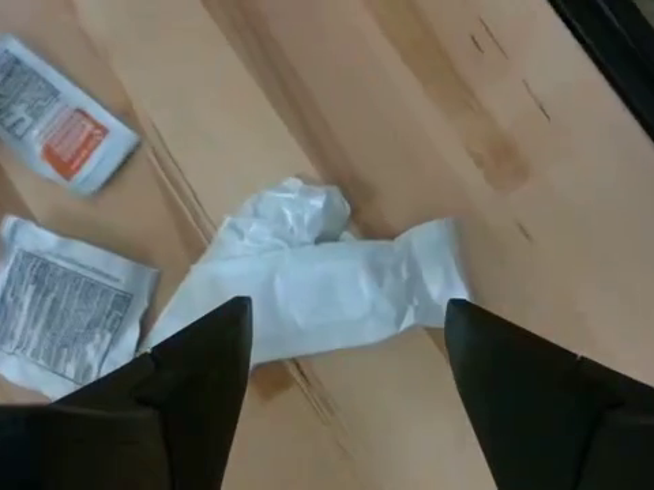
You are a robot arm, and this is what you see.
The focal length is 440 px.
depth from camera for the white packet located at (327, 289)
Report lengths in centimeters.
About 13.6 cm
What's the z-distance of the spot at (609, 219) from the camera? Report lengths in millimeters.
About 147 mm
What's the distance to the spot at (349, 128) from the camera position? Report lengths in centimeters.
About 14.9 cm
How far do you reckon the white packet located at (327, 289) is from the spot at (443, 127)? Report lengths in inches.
About 2.6 in
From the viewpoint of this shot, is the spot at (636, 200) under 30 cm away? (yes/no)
Yes
